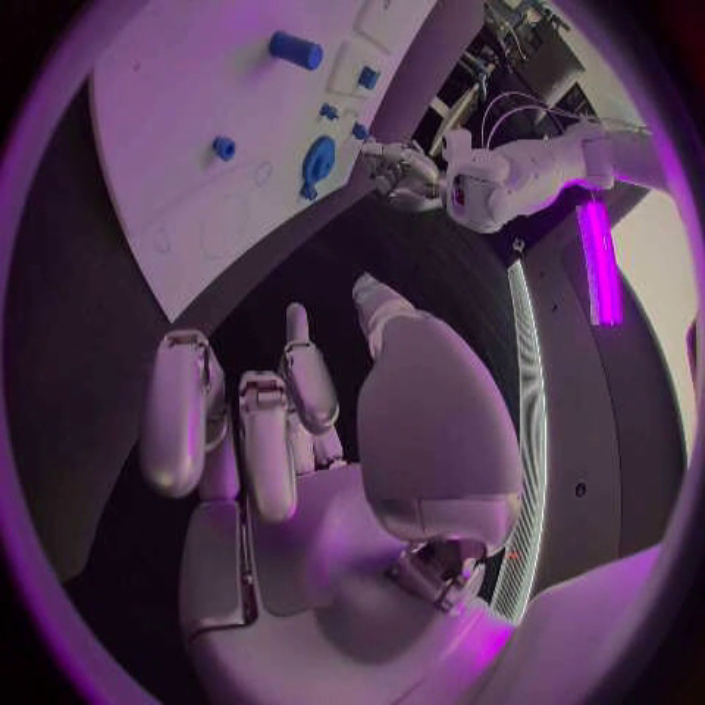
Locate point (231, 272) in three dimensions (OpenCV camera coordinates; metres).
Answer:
(-0.172, -0.094, 0.255)

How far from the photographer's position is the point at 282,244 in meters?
0.35

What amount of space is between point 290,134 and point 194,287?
0.566ft

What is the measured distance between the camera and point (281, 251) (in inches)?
14.10

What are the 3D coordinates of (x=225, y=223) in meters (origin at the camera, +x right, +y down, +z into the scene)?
(-0.130, -0.109, 0.171)

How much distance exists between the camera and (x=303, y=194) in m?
0.27

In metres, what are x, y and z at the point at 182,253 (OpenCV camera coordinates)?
(-0.155, -0.074, 0.139)

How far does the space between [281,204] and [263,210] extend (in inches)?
1.38

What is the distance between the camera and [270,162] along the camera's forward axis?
16.8 centimetres

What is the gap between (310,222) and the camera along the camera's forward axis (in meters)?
0.39

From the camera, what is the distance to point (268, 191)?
19.8 centimetres

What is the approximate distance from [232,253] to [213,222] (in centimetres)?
6.1

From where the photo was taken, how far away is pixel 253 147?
135 millimetres

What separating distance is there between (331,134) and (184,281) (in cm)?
24.6

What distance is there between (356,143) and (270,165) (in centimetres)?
21.1

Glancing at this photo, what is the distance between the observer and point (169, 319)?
6.55 inches

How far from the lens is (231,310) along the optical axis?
30.7 centimetres

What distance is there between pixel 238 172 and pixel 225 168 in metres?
0.02
